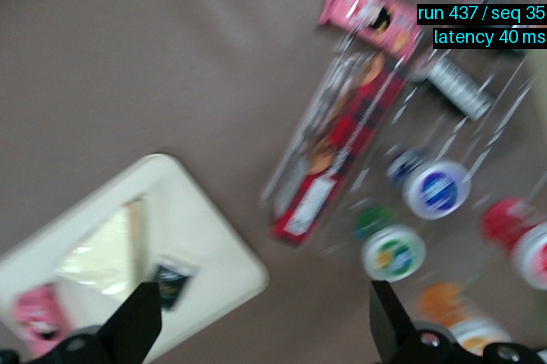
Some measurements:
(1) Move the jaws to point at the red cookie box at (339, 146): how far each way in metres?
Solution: right 0.061, up 0.037
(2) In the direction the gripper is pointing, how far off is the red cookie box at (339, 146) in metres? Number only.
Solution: 0.251
